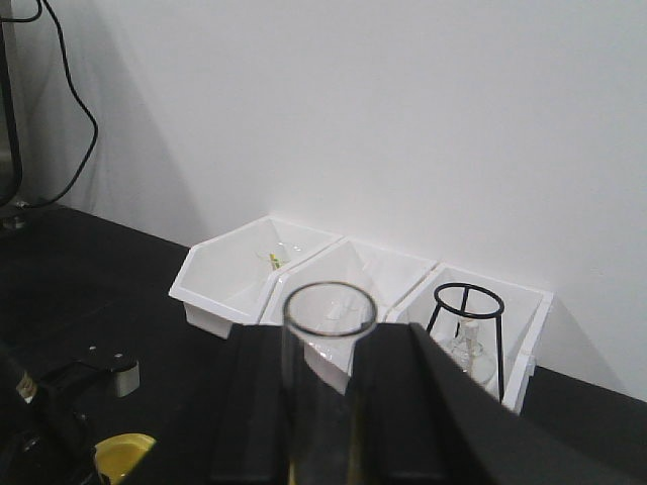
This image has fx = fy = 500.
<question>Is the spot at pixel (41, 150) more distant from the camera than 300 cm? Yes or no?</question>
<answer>no</answer>
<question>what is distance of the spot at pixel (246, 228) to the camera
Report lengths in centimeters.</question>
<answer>The camera is separated from the spot at pixel (246, 228) by 83.5 cm.</answer>
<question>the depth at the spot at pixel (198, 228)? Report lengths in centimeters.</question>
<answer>The spot at pixel (198, 228) is at a depth of 100.1 cm.</answer>
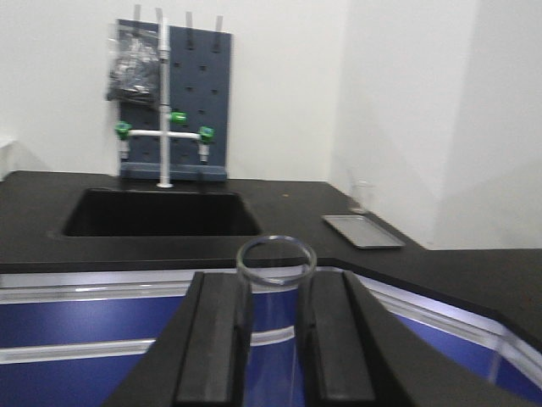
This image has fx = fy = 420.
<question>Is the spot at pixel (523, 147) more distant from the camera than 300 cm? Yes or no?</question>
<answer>no</answer>
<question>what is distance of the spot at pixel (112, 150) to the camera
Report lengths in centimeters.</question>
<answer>The camera is separated from the spot at pixel (112, 150) by 155.3 cm.</answer>
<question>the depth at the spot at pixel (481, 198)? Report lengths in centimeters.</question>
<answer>The spot at pixel (481, 198) is at a depth of 113.5 cm.</answer>
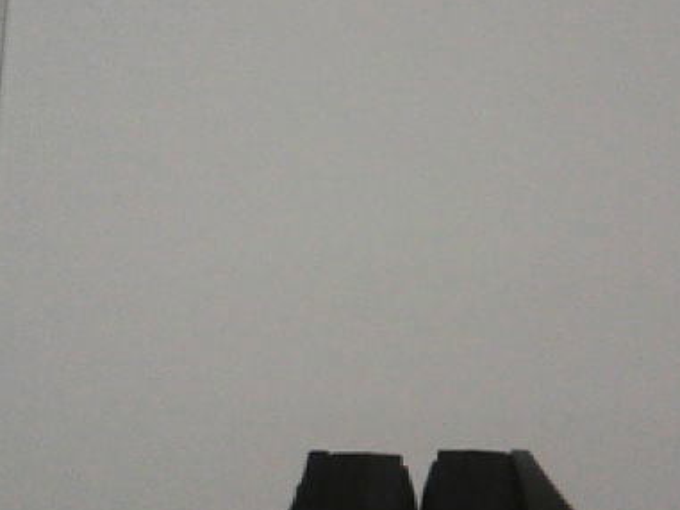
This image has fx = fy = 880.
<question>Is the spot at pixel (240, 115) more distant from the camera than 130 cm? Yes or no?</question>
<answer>no</answer>
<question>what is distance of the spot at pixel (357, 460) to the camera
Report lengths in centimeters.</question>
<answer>The camera is separated from the spot at pixel (357, 460) by 10.5 cm.</answer>
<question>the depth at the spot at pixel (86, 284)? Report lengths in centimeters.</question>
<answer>The spot at pixel (86, 284) is at a depth of 89.9 cm.</answer>
